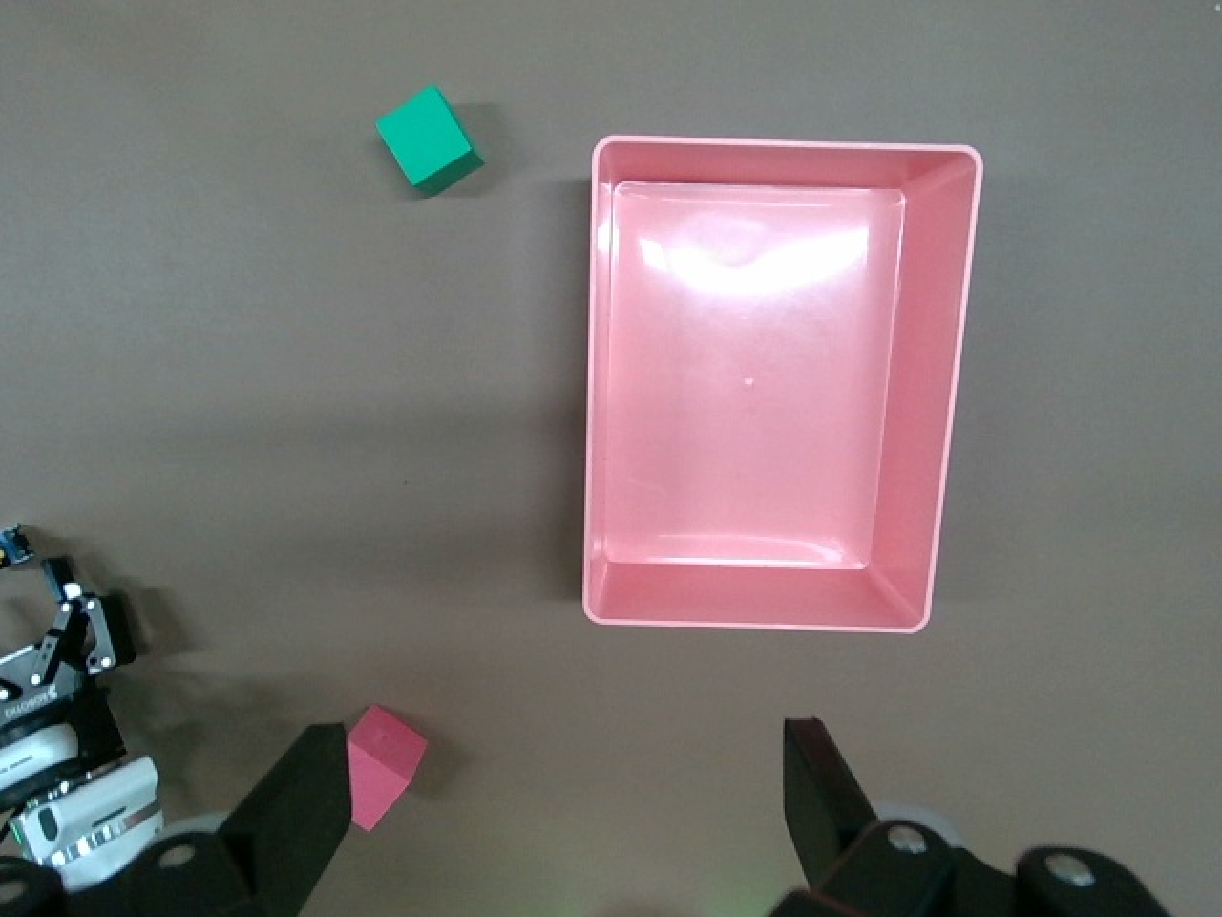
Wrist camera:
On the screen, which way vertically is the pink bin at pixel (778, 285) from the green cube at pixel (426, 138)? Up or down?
down

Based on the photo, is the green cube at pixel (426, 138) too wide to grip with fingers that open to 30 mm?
yes

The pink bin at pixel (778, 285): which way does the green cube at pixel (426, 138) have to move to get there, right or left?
right

